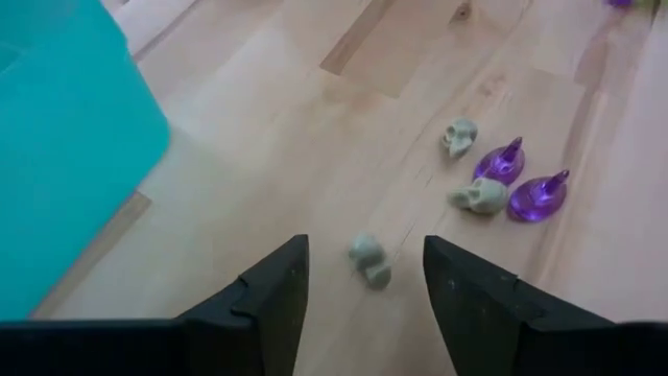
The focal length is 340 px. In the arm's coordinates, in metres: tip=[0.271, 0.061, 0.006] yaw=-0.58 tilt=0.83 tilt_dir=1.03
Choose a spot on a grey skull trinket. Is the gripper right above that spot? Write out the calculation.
Grey skull trinket: pixel (370, 260)
Going straight down, the gripper lands at: (367, 263)
Offset right in the image ≈ 0.001 m
Offset up in the image ≈ 0.001 m
Image right, in the arm's axes = (cos(yaw), sin(yaw)) = (cos(-0.58), sin(-0.58)) = (0.836, -0.548)
Image up, in the arm's axes = (-sin(yaw), cos(yaw)) = (0.548, 0.836)
Move = offset right × image right + offset up × image up = 0.001 × (0.836, -0.548) + 0.001 × (0.548, 0.836) = (0.001, 0.000) m
Target = tip + move = (0.271, 0.061) + (0.001, 0.000) = (0.272, 0.061) m
Distance to move = √(0.001² + 0.000²) = 0.001 m
Lined up (within 0.02 m)? 0.001 < 0.02, so yes
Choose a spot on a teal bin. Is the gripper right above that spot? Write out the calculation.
Teal bin: pixel (63, 136)
Going straight down, the gripper lands at: (367, 263)
Offset right in the image ≈ -0.095 m
Offset up in the image ≈ 0.031 m
Image right, in the arm's axes = (cos(yaw), sin(yaw)) = (cos(-0.58), sin(-0.58)) = (0.836, -0.548)
Image up, in the arm's axes = (-sin(yaw), cos(yaw)) = (0.548, 0.836)
Move = offset right × image right + offset up × image up = -0.095 × (0.836, -0.548) + 0.031 × (0.548, 0.836) = (-0.062, 0.078) m
Target = tip + move = (0.271, 0.061) + (-0.062, 0.078) = (0.209, 0.139) m
Distance to move = √((-0.062)² + 0.078²) = 0.100 m
Lined up (within 0.02 m)? 0.100 ≥ 0.02, so no
